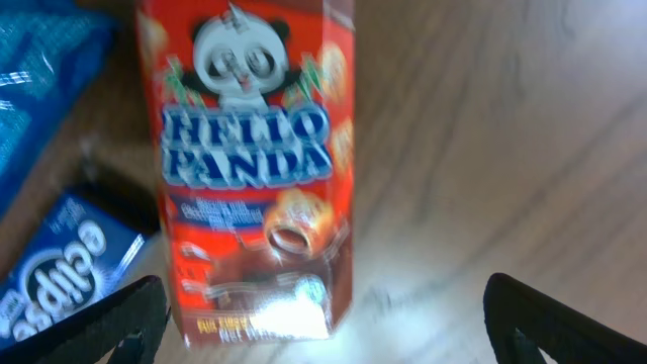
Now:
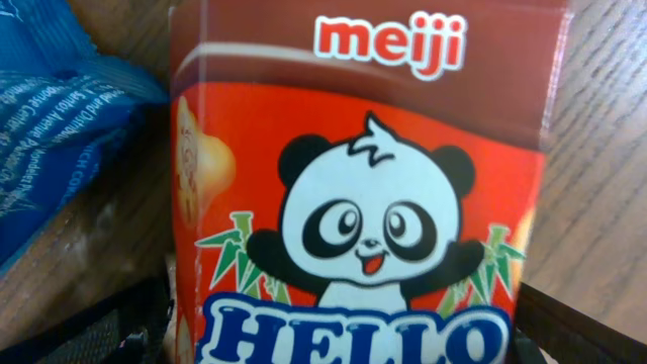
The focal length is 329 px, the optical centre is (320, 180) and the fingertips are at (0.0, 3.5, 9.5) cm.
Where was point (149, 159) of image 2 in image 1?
[118, 76]
